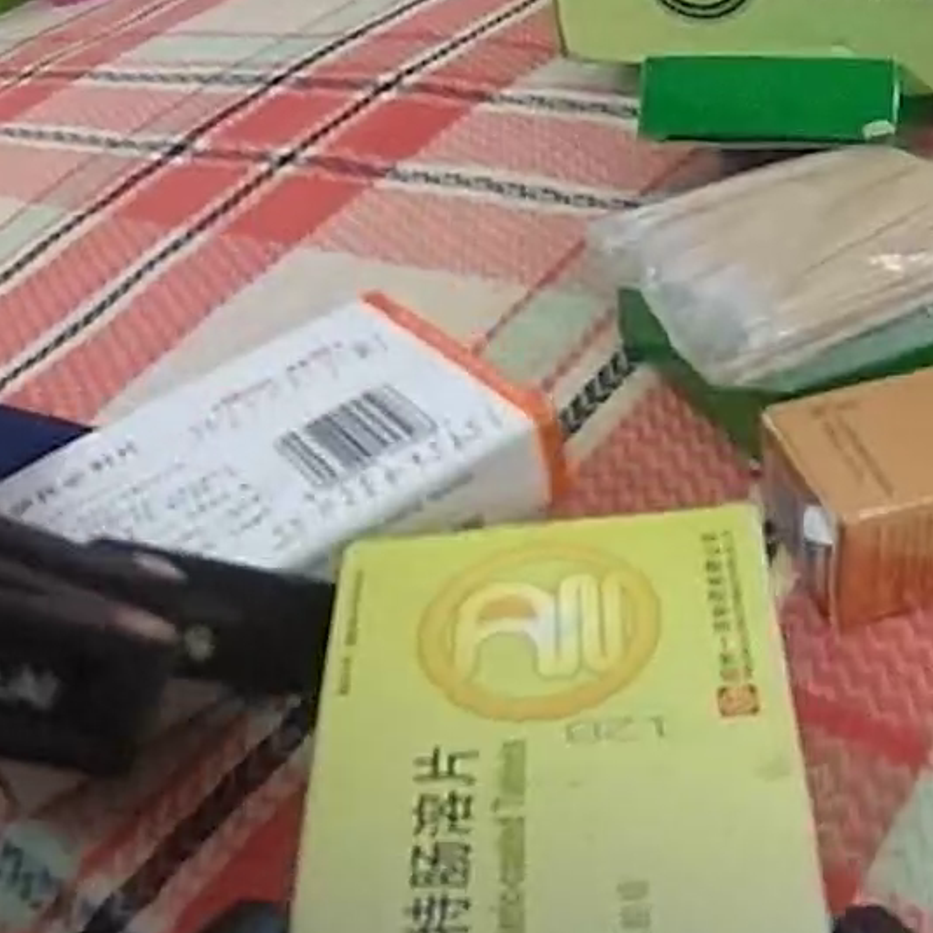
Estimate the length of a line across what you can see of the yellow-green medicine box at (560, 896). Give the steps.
True span ≈ 5.8 cm
Edges: (290, 896), (825, 896)
Span in pixels = 825 − 290 = 535 px
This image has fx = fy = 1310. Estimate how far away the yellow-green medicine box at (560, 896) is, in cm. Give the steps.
Depth = focal length × true span ÷ span in pixels = 1310 × 5.8 ÷ 535 = 14.2 cm
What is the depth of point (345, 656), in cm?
16.9
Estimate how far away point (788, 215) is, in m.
0.24
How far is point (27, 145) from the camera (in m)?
0.43
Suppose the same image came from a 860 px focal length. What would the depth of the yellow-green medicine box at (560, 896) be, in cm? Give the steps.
Depth = focal length × true span ÷ span in pixels = 860 × 5.8 ÷ 535 = 9.3 cm
